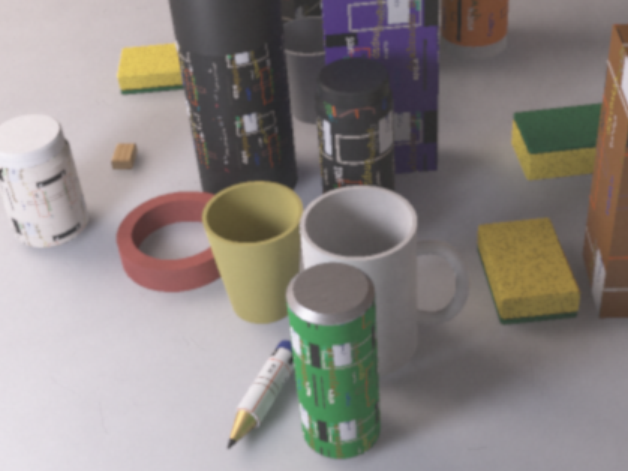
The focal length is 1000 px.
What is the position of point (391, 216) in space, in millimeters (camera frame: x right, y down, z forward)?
(55, -13, 705)

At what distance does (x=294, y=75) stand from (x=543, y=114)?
22.9 centimetres

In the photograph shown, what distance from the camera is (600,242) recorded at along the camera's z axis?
0.731 m

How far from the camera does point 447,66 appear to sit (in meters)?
1.030

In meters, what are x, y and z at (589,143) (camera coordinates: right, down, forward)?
(0.235, -0.079, 0.854)

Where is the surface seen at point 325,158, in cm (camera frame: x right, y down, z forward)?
(1.0, -6.2, 80.2)

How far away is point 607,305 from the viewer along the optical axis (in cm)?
73.5

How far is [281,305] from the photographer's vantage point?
755 mm

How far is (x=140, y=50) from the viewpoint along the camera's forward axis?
105.2 centimetres

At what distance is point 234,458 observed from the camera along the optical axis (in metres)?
0.672

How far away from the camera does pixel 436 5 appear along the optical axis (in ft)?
2.591

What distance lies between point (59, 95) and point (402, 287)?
1.716 feet

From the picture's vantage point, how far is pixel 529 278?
29.34 inches

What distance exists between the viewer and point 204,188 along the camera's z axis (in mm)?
881
